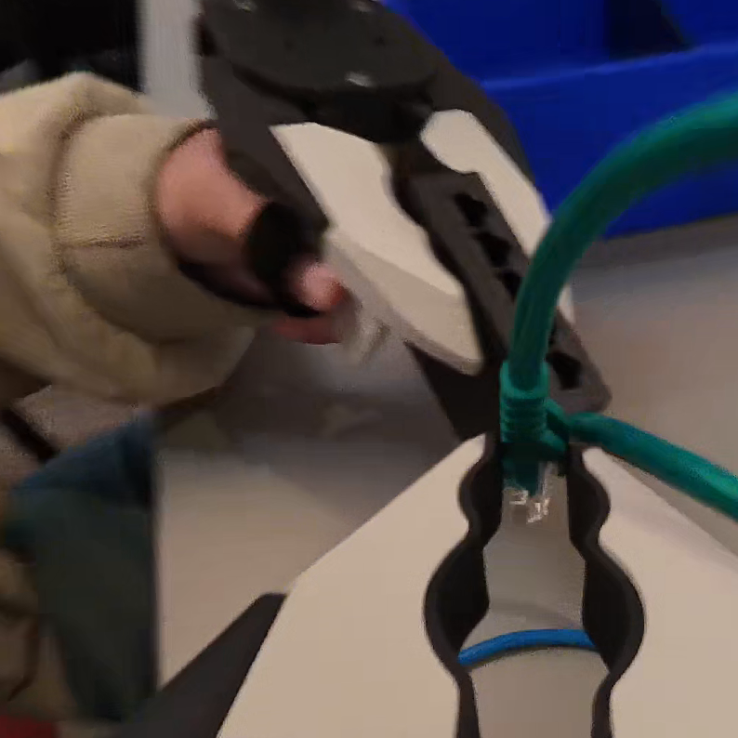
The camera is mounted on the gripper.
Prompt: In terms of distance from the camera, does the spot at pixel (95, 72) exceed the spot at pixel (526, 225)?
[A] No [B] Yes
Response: [B] Yes

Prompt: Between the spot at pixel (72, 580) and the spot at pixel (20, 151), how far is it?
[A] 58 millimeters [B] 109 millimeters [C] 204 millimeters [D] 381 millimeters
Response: [C] 204 millimeters

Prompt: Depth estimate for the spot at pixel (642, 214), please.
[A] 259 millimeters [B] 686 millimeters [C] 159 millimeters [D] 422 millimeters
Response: [D] 422 millimeters

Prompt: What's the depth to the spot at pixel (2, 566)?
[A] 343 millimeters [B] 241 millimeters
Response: [A] 343 millimeters

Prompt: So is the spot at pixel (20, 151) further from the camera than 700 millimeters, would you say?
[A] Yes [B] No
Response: [B] No

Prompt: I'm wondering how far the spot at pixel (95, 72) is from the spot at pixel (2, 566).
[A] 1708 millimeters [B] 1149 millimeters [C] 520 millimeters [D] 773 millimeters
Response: [B] 1149 millimeters

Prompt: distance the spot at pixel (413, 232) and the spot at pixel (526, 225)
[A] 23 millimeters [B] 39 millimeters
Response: [B] 39 millimeters

